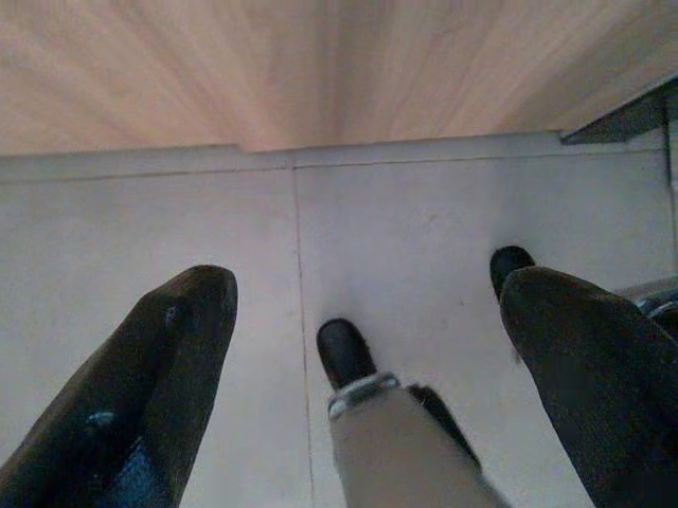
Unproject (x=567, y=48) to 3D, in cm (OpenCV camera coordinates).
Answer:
(18.9, -17.2, 36.3)

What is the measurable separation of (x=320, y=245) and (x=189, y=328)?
1.883 feet

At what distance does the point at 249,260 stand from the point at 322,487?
1.138ft

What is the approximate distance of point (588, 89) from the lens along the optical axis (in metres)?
0.462

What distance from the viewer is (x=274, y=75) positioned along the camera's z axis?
38.5 cm

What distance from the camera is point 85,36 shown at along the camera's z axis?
31.2cm

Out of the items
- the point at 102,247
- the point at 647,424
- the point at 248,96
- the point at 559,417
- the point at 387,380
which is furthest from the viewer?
the point at 102,247

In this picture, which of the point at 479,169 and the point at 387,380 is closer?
the point at 387,380

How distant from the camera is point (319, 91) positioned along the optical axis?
0.426 metres

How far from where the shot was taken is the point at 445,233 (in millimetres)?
649

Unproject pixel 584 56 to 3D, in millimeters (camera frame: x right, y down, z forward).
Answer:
(213, -173, 380)

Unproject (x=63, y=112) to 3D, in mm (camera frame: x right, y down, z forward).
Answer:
(-288, -144, 443)

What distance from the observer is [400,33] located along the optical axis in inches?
12.88

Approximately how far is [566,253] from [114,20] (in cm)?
63.0

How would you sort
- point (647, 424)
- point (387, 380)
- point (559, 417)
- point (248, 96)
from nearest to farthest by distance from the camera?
point (647, 424) → point (559, 417) → point (387, 380) → point (248, 96)

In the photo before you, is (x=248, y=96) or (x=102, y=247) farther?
(x=102, y=247)

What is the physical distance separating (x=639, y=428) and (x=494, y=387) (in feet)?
2.075

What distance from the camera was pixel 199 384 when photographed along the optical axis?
7.8 centimetres

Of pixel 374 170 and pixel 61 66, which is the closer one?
pixel 61 66

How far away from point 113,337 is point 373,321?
1.924ft

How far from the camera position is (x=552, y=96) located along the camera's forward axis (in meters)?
0.477

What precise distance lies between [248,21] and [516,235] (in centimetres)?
49.7

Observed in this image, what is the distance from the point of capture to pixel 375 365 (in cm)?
64.0
